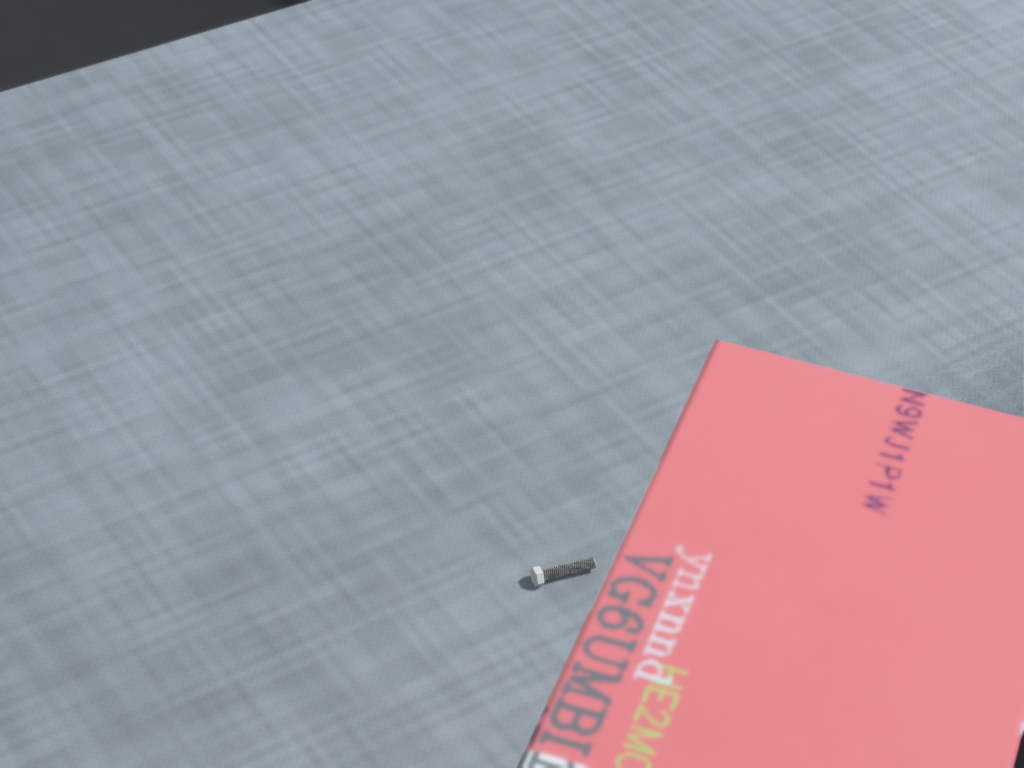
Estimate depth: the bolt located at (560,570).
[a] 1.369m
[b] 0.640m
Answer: b
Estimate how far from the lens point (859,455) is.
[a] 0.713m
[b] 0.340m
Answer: b
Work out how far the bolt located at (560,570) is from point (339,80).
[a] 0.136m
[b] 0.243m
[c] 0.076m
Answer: b
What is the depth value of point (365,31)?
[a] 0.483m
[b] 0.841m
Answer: b
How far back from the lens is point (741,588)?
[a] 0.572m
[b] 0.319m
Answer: b
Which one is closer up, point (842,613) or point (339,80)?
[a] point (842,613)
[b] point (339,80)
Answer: a
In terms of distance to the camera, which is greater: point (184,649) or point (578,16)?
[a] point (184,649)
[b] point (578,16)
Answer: b
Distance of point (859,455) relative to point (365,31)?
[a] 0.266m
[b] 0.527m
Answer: b
